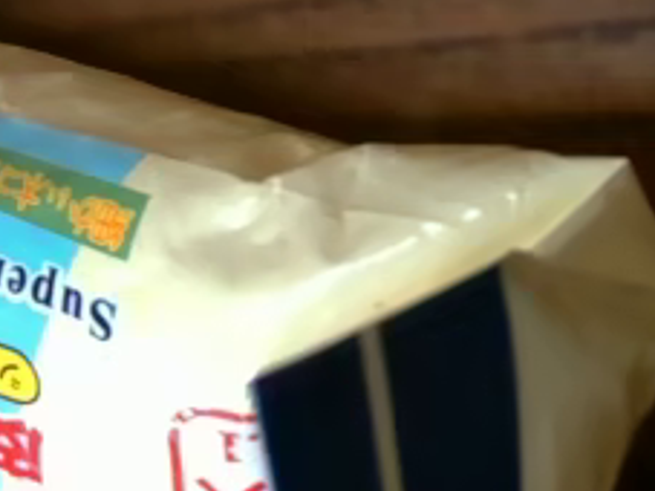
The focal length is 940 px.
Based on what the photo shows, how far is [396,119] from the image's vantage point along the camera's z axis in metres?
0.094

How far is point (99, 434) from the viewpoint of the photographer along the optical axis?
9.8 cm

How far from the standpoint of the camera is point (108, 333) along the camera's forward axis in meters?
0.094

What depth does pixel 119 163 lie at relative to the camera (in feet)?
0.319

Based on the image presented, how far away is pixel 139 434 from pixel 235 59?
0.042 m

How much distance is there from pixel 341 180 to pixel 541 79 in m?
0.020

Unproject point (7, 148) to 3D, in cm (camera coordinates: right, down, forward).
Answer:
(-3.5, -1.0, 10.5)

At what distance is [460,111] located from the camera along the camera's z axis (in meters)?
0.088

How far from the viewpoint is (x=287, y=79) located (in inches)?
4.01

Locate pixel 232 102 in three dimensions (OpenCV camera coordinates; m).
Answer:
(-0.011, -0.016, 0.110)

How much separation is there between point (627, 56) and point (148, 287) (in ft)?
0.158

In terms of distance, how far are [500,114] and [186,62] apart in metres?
0.043

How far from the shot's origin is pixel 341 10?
0.093 m

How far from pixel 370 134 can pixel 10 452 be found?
5.3 centimetres

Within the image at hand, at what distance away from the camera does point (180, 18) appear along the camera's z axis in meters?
0.110

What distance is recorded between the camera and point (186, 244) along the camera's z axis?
90 mm

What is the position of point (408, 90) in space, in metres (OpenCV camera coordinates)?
(0.008, -0.015, 0.091)
